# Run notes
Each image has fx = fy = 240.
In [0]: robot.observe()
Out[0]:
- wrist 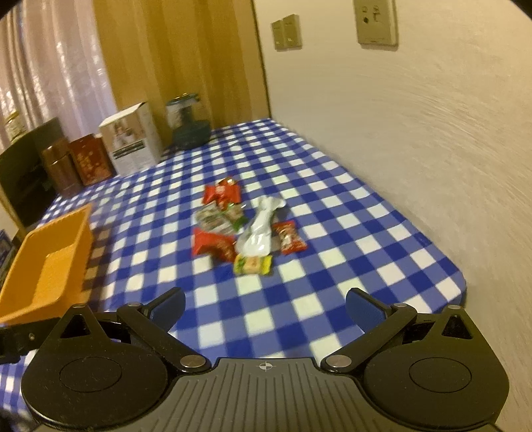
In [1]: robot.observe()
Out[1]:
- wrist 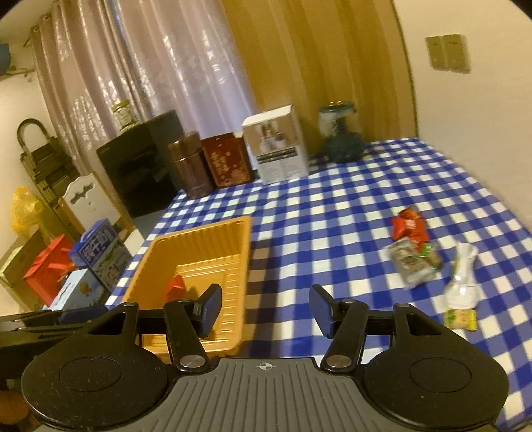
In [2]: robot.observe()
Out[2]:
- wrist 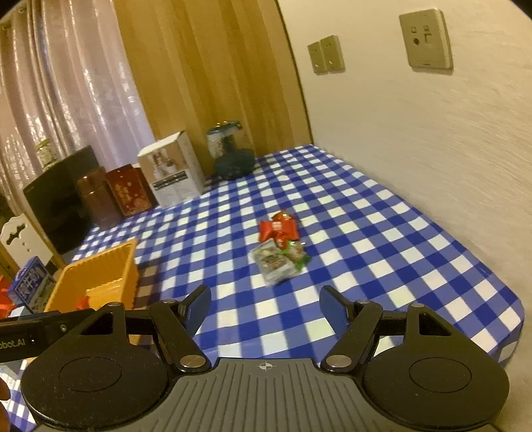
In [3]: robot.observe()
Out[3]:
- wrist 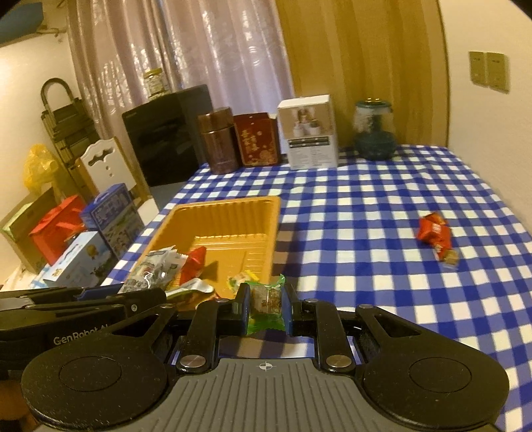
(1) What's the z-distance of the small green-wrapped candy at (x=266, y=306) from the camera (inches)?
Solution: 5.0 inches
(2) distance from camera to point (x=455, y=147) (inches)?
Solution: 23.2 inches
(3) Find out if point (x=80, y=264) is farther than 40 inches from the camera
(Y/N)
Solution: N
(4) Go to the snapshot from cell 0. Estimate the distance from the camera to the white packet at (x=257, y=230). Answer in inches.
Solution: 13.6 inches
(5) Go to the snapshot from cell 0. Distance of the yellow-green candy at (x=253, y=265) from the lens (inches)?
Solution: 12.1 inches
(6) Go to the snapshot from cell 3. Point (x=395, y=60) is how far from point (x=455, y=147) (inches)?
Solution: 13.0 inches
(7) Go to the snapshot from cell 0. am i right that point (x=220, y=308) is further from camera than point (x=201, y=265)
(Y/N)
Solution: N
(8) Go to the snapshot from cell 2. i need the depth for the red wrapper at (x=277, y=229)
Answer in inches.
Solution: 16.5 inches
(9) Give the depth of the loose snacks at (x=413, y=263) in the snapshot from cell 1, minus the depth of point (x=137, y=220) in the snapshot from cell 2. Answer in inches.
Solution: -15.6 inches
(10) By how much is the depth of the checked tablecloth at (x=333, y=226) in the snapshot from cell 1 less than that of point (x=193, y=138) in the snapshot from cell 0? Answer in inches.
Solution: 8.9 inches
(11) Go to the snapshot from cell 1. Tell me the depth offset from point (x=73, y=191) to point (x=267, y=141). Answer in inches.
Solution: -21.2 inches
